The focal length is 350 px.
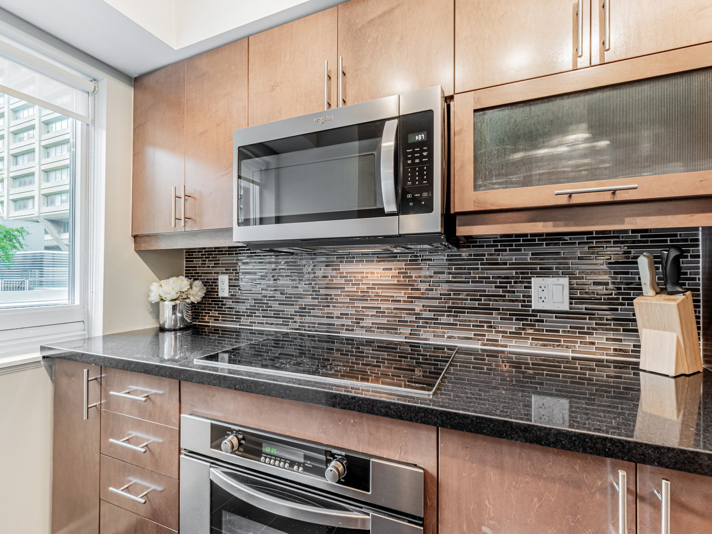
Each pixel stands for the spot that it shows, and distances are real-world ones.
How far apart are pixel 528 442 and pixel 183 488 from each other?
41.5 inches

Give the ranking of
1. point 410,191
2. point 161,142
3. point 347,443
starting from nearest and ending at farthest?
1. point 347,443
2. point 410,191
3. point 161,142

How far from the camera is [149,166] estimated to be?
1.75 m

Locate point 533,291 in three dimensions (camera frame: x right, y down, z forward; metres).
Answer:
(0.65, 0.09, 1.27)

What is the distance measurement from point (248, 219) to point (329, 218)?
0.36m

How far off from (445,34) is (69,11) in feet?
4.67

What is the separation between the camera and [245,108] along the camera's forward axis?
58.1 inches

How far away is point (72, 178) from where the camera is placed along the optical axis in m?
1.69

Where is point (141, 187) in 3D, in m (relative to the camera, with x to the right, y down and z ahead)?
(-1.05, -0.39, 1.77)

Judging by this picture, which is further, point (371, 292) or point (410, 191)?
point (371, 292)

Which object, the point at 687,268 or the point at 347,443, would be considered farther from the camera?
the point at 687,268

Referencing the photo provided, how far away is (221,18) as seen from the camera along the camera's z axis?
4.84 ft

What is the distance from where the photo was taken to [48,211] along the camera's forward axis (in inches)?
62.7

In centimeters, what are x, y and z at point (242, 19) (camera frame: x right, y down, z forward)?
(-45, -99, 142)

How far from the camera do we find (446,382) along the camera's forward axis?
3.08 feet

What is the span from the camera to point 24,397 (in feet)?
4.67

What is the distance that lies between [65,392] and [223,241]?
0.85 m

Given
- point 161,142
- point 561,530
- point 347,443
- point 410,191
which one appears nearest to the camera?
point 561,530

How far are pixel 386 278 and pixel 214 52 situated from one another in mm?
1242

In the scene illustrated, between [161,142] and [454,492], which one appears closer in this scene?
[454,492]

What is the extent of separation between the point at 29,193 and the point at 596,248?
225cm

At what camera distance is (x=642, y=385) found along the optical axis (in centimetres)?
89

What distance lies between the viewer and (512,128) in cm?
104
